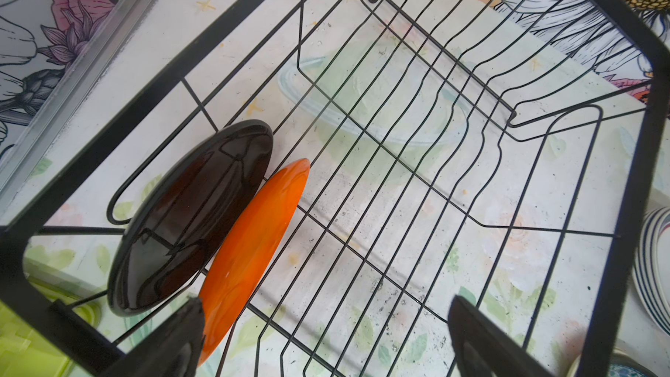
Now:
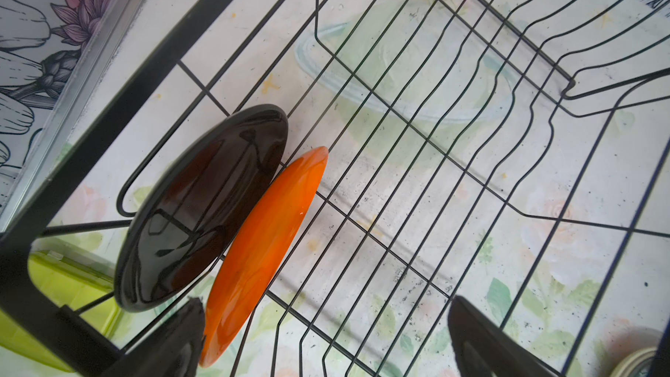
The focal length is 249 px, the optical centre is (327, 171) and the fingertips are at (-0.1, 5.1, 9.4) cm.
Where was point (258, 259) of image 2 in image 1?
[240, 270]
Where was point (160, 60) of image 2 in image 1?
[169, 74]
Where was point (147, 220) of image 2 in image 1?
[142, 225]
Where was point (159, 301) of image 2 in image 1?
[144, 309]
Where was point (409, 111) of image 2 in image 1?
[381, 134]
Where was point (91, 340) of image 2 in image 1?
[85, 333]
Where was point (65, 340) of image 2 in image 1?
[60, 331]
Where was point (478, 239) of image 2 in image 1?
[445, 250]
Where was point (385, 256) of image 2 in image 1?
[362, 267]
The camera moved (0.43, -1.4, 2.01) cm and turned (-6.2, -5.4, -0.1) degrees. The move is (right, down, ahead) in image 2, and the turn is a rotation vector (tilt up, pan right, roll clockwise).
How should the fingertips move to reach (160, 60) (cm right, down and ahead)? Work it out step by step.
Same point in image 1: (169, 74)
Lens distortion: small
Corrected for the turn = (169, 74) rotated by (6.2, 5.4, 0.1) degrees = (194, 48)
Parallax in x = 194 - 160 = 34 px
Pixels from centre = 194 - 327 = -133 px
Depth = (focal length · move right - pixels from centre · move ahead) / parallax = (249 · 0.43 - (-133) · 2.01) / 34 = (107.07 - (-267.33)) / 34 = 374.4 / 34 = 11.0 cm
Right of the camera ≈ -7.4 cm
Down from the camera ≈ -4.6 cm
Offset = (right, down, depth) - fingertips = (-7.4, -4.6, 11.0) - (-0.1, 5.1, 9.4) = (-7.3, -9.7, 1.6) cm
Between the fingers? no
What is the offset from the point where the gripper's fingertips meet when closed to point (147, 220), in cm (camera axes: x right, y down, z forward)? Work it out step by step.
Same point in image 1: (142, 225)
Lens distortion: small
Corrected for the turn = (142, 225) rotated by (6.2, 5.4, 0.1) degrees = (179, 195)
Parallax in x = 179 - 147 = 32 px
Pixels from centre = 179 - 327 = -148 px
Depth = (focal length · move right - pixels from centre · move ahead) / parallax = (249 · 0.43 - (-148) · 2.01) / 32 = (107.07 - (-297.48)) / 32 = 404.55 / 32 = 12.6 cm
Right of the camera ≈ -9.1 cm
Down from the camera ≈ 2.3 cm
Offset = (right, down, depth) - fingertips = (-9.1, 2.3, 12.6) - (-0.1, 5.1, 9.4) = (-9.0, -2.8, 3.2) cm
Between the fingers? no
